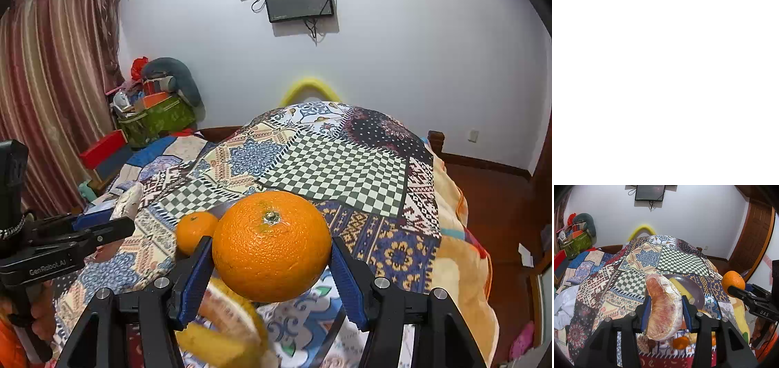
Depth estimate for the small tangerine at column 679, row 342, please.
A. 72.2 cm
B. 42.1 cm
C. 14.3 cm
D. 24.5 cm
C. 14.3 cm
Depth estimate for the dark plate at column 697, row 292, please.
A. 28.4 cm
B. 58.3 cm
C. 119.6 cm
A. 28.4 cm
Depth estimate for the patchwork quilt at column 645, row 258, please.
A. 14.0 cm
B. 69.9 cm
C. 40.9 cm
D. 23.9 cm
C. 40.9 cm
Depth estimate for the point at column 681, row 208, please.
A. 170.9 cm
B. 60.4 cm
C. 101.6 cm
C. 101.6 cm
